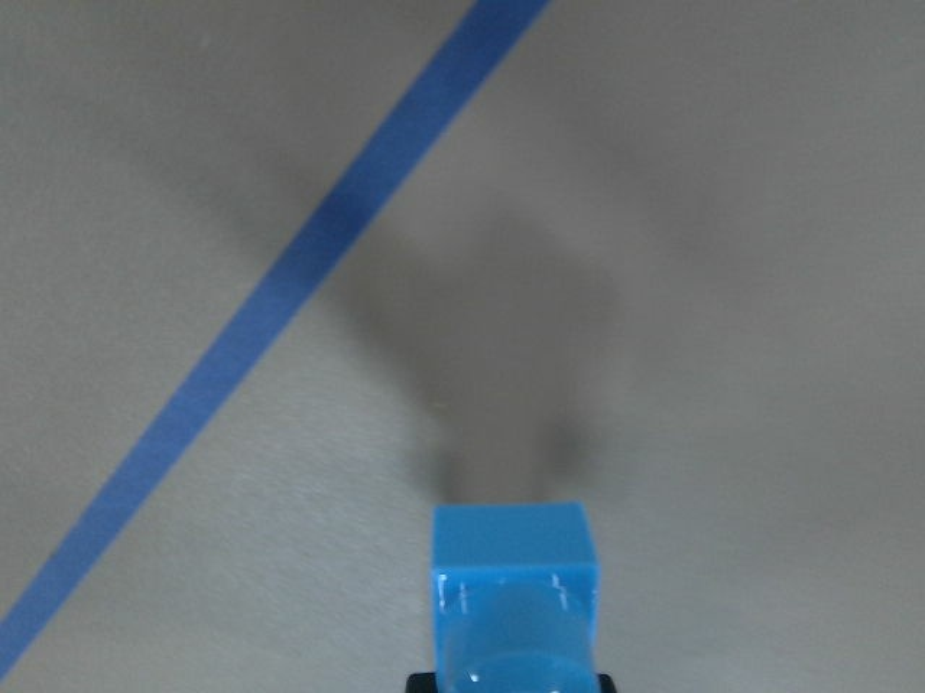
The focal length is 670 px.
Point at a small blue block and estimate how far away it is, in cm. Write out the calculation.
Pixel: (515, 571)
Endpoints: (434, 598), (596, 598)
Size in the image = 596 - 434 = 162 px
True size ≈ 3.3 cm
Depth = focal length · true size / size in the image = 670 · 3.3 / 162 = 13.6 cm
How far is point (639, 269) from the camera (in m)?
0.148
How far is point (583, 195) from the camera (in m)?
0.139
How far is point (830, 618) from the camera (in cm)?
20.3
